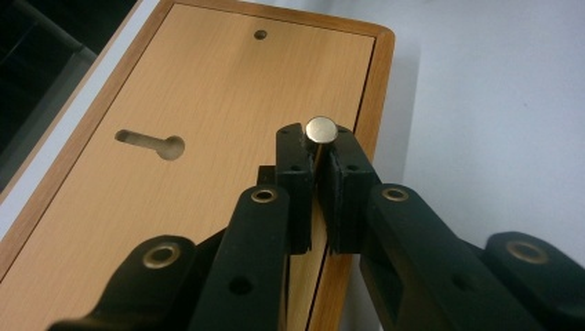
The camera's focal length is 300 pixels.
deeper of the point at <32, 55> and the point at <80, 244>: point at <32, 55>
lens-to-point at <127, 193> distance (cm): 11
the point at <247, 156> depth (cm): 12
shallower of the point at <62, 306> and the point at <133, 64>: point at <62, 306>
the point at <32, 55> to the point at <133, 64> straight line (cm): 139
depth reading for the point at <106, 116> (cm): 12
